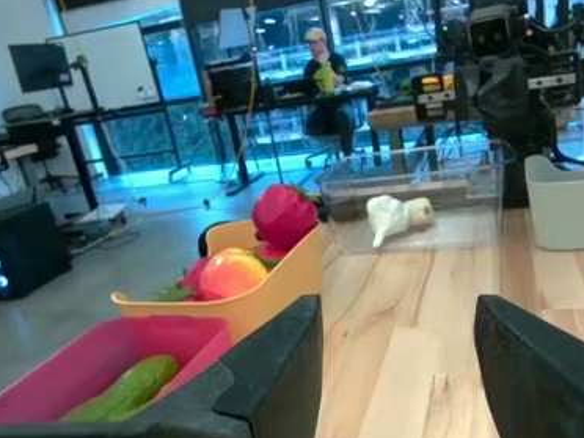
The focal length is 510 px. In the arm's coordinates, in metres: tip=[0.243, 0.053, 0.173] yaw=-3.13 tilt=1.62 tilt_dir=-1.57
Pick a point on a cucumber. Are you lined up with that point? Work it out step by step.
Cucumber: pixel (149, 375)
Going straight down, the gripper lands: below the picture
Gap right in the picture ≈ -0.185 m
Gap up in the picture ≈ 0.234 m
Picture right, in the arm's axes = (cos(yaw), sin(yaw)) = (cos(-3.13), sin(-3.13)) = (-1.000, -0.012)
Picture up, in the arm's axes = (-sin(yaw), cos(yaw)) = (0.012, -1.000)
Move = gap right · picture right + gap up · picture up = -0.185 · (-1.000, -0.012) + 0.234 · (0.012, -1.000) = (0.188, -0.232) m
Goal = tip + move = (0.243, 0.053) + (0.188, -0.232) = (0.431, -0.179) m
Distance to move = √(0.188² + (-0.232)²) = 0.299 m
Lined up (within 0.02 m)? 0.299 ≥ 0.02, so no
